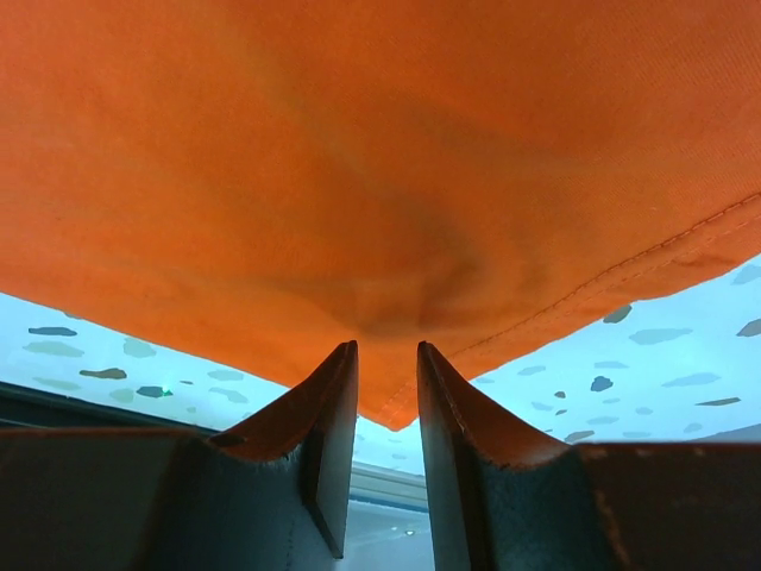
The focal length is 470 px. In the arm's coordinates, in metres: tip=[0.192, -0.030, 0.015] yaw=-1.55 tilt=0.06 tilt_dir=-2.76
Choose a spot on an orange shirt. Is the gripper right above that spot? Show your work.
Orange shirt: pixel (357, 143)
Where the gripper would land: (385, 329)
Gap right in the picture ≈ -0.005 m
Gap up in the picture ≈ 0.071 m
Picture right, in the arm's axes = (cos(yaw), sin(yaw)) = (cos(-1.55), sin(-1.55)) = (0.021, -1.000)
Picture up, in the arm's axes = (-sin(yaw), cos(yaw)) = (1.000, 0.021)
Move = gap right × picture right + gap up × picture up = -0.005 × (0.021, -1.000) + 0.071 × (1.000, 0.021) = (0.071, 0.006) m
Target = tip + move = (0.192, -0.030) + (0.071, 0.006) = (0.263, -0.024) m
Length of the move = √(0.071² + 0.006²) = 0.071 m
Lined up (within 0.02 m)? 0.071 ≥ 0.02, so no
